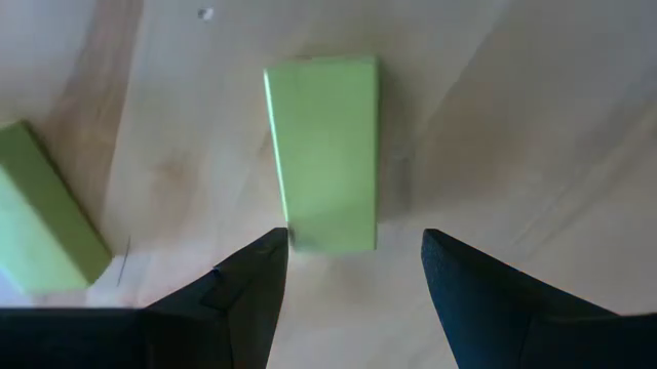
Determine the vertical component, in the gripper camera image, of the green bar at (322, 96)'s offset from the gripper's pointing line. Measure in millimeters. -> Up 48 millimetres
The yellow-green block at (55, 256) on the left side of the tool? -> Yep
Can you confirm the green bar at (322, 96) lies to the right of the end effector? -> Nope
